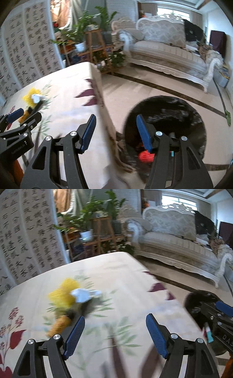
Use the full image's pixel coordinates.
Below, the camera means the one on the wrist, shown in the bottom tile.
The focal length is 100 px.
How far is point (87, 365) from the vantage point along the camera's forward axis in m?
0.107

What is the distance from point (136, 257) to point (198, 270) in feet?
3.576

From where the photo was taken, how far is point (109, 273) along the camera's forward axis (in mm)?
288

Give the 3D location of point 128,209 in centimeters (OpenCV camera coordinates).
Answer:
(41.9, -263.1, 282.1)

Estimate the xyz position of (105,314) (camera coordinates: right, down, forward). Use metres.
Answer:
(-0.020, 0.058, 0.183)

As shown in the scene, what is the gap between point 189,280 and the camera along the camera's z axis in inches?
47.12

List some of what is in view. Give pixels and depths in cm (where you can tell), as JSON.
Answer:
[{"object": "white crumpled paper", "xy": [83, 295], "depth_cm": 18.8}, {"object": "calligraphy screen", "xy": [16, 238]}, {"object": "yellow crumpled wrapper", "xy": [63, 293], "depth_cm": 17.8}, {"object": "flowered tablecloth", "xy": [122, 273], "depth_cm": 28.6}]

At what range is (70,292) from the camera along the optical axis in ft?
0.612

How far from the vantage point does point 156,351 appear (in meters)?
0.118

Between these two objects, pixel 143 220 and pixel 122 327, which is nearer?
pixel 122 327

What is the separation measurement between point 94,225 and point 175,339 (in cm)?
130.8

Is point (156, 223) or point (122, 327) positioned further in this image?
point (156, 223)

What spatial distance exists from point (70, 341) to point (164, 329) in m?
0.084

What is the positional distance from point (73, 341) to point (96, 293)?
0.474 ft

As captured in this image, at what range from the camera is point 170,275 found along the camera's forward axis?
1.305 m

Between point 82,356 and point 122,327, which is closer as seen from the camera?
point 82,356

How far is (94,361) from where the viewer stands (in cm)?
11.4

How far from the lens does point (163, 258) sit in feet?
4.579
